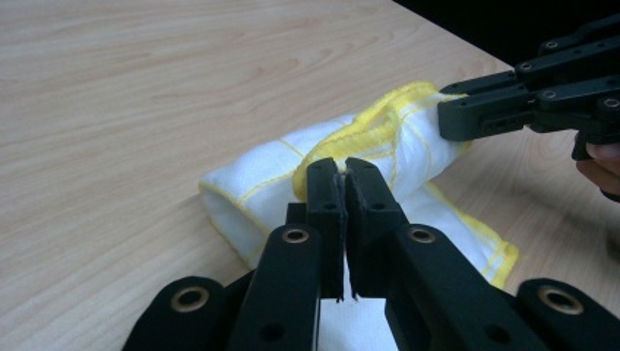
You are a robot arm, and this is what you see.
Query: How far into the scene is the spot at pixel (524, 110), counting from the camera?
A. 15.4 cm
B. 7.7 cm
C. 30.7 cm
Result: A.
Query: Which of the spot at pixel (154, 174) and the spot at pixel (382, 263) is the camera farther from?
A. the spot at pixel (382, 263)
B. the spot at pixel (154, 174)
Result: B.
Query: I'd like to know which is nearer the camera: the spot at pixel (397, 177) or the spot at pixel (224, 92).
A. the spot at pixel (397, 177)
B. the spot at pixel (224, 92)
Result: A.
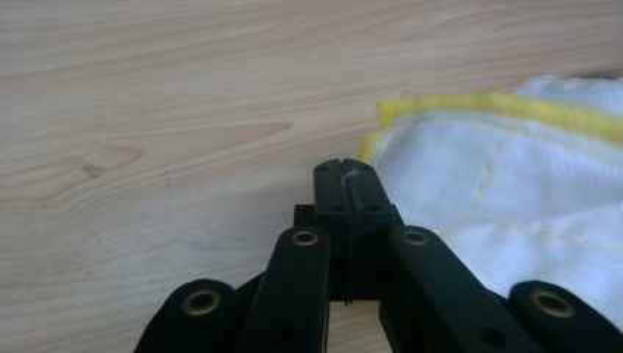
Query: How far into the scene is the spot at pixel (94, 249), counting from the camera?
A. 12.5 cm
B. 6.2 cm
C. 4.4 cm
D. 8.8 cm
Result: A.
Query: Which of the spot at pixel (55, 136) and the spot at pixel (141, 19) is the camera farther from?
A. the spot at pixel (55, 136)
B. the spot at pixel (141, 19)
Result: B.
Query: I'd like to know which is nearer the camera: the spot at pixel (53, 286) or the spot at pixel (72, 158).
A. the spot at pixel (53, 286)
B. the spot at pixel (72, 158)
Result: A.
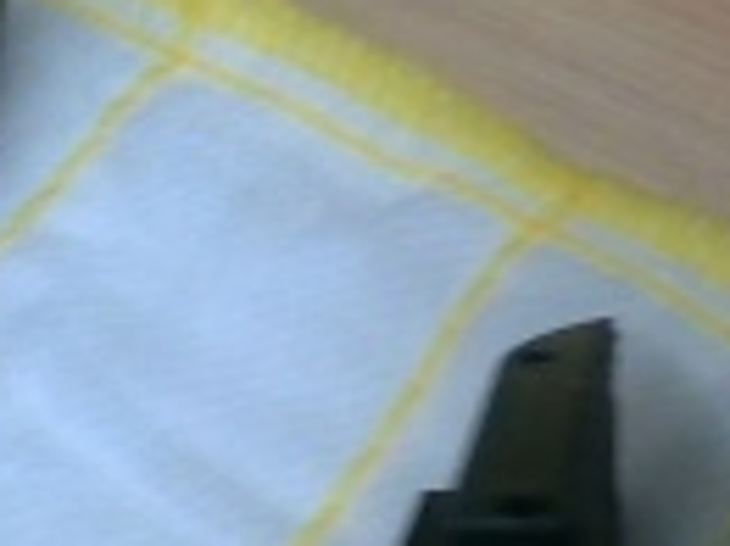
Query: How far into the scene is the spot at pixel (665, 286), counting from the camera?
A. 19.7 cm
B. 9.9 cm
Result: B.
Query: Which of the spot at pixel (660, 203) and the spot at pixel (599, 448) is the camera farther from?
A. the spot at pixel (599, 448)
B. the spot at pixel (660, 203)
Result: B.
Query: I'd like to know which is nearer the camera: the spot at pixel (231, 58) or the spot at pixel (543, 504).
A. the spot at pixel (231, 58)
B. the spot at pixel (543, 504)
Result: B.
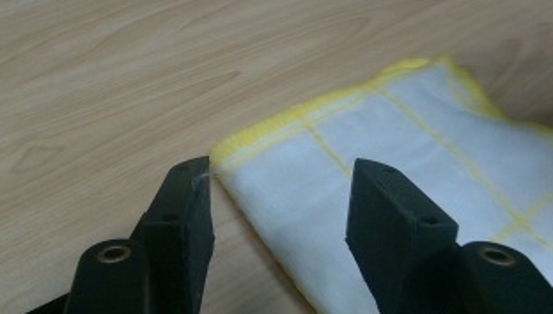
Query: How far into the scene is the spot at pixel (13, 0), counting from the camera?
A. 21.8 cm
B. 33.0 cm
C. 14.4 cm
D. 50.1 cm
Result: A.
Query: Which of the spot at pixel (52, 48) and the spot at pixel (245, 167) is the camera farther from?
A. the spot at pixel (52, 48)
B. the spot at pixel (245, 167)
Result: A.
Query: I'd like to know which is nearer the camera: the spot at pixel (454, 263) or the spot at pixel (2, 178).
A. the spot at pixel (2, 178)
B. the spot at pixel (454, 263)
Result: B.
